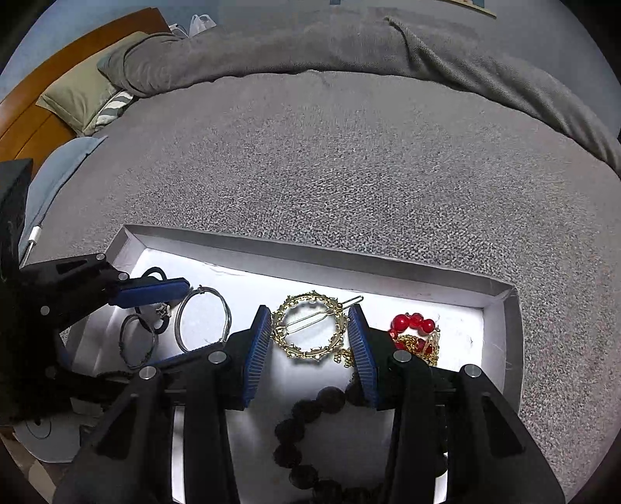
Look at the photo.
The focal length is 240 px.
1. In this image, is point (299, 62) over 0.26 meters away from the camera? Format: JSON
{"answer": true}
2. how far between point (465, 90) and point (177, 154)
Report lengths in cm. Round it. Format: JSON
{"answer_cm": 50}
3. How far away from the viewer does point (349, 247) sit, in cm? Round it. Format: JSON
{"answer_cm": 16}
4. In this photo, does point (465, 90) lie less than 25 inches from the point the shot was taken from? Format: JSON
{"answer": true}
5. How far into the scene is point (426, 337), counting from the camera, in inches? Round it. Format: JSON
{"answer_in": 4}
